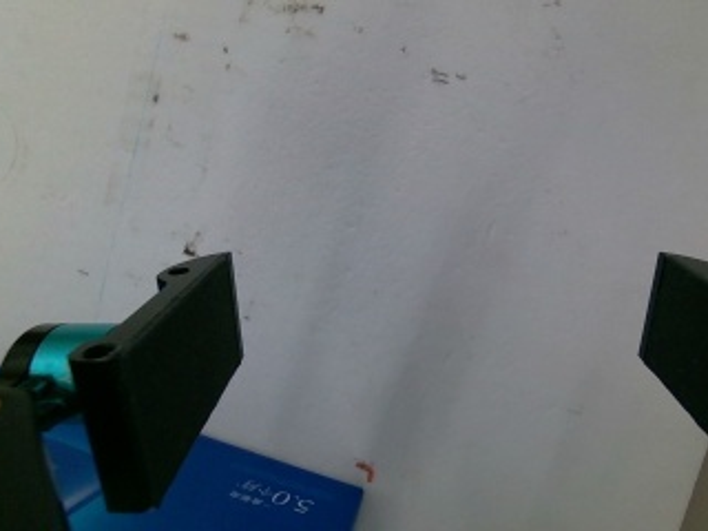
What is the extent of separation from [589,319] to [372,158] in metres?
0.124

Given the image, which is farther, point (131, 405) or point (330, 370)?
point (330, 370)

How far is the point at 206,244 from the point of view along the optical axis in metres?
0.240

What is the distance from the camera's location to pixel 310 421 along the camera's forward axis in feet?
0.769

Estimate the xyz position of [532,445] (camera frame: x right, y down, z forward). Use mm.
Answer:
(83, 84, 215)

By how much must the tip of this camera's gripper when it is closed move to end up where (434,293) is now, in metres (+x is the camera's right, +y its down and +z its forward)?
(0.018, 0.005, 0.109)

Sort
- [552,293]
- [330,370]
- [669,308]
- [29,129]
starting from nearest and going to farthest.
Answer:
[669,308]
[552,293]
[330,370]
[29,129]

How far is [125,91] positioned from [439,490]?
0.245 m

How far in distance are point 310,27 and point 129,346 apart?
7.83 inches

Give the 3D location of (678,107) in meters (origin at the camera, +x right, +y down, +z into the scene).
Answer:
(0.142, -0.069, 0.197)

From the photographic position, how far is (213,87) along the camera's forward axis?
0.775 feet

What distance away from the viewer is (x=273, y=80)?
23.0cm

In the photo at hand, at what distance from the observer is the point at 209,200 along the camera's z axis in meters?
0.239

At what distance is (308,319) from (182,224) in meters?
0.077

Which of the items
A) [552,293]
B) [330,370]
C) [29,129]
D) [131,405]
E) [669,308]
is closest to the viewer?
[131,405]

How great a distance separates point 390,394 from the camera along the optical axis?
0.743ft

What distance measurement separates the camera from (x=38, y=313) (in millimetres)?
258

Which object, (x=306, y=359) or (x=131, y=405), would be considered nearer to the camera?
(x=131, y=405)

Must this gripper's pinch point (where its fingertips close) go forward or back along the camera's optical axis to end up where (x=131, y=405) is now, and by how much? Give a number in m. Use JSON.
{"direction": "back", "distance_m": 0.043}

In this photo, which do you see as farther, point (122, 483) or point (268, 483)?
point (268, 483)

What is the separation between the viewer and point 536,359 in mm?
213

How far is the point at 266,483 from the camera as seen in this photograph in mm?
218

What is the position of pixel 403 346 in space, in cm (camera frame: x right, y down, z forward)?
(2.4, 3.8, 22.4)

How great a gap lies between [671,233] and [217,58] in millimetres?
224

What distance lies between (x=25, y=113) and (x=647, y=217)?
304 millimetres

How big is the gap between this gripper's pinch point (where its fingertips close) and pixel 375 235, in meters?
0.115

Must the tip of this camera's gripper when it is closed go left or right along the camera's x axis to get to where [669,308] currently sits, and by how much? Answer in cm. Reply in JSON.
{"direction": "right", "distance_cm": 4.5}
